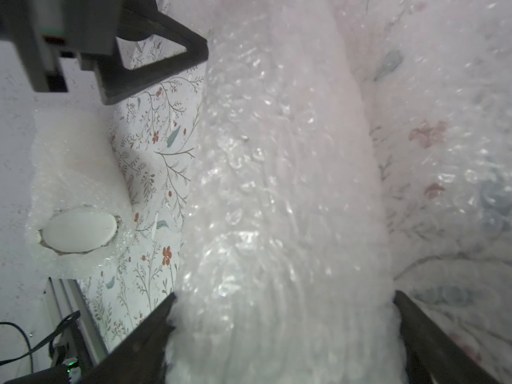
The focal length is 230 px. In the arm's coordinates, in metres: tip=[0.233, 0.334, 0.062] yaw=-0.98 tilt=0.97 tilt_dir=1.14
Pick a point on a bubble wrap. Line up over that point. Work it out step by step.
Bubble wrap: pixel (77, 178)
Going straight down, the gripper lands at: (338, 293)
Gap right in the image ~ -0.287 m
Gap up in the image ~ 0.098 m
Image right, in the arm's axes = (cos(yaw), sin(yaw)) = (cos(-0.98), sin(-0.98)) = (0.557, -0.830)
Image up, in the arm's axes = (-sin(yaw), cos(yaw)) = (0.830, 0.557)
Move = gap right * image right + gap up * image up = -0.287 * (0.557, -0.830) + 0.098 * (0.830, 0.557) = (-0.079, 0.293) m
New position = tip + move = (0.233, 0.334) + (-0.079, 0.293) = (0.154, 0.627) m
Length of the move = sqrt((-0.079)**2 + 0.293**2) = 0.303 m
Already lined up (within 0.02 m)? 0.303 >= 0.02, so no
